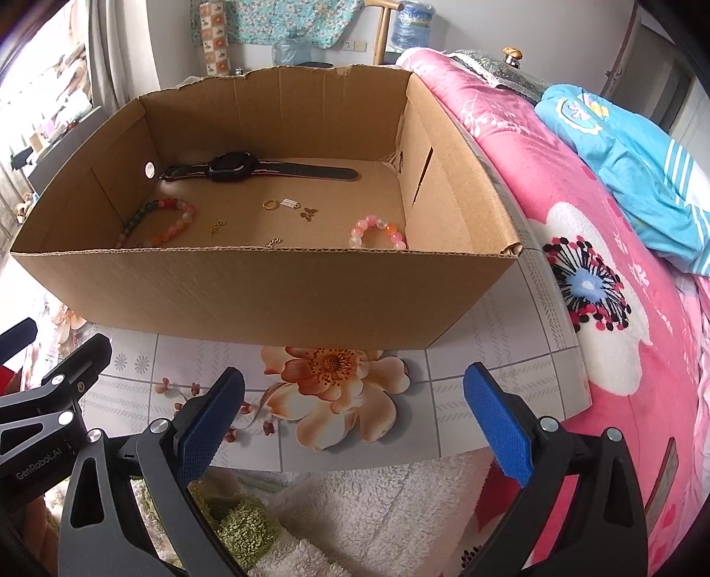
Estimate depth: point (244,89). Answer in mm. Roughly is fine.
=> The depth is 198 mm.
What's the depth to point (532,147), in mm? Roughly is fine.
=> Approximately 306 mm.
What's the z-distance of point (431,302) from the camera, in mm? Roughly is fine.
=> Estimated at 114 mm.
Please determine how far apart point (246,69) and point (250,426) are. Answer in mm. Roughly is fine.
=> Roughly 1889 mm.
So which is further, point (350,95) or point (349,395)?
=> Point (350,95), I'd say.
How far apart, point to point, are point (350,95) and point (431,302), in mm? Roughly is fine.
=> Somewhere around 222 mm.
